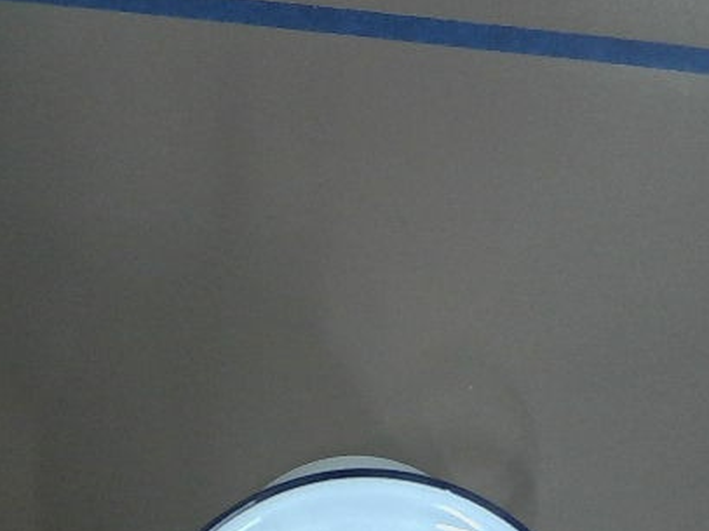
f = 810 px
Find out if point column 183, row 469 is farther than 21 cm from the camera Yes
How far does point column 169, row 403 sit from point column 183, row 469? No need to be exact. Roughly 2 cm in a straight line.
Point column 465, row 451 is how far from point column 84, row 6? No need to be exact. Best guess: 21 cm.
How far is point column 288, row 239 from me, looking through this camera? No need to be exact. Around 29 cm.
Does point column 465, row 451 fall at a range of less than 20 cm from the camera? No
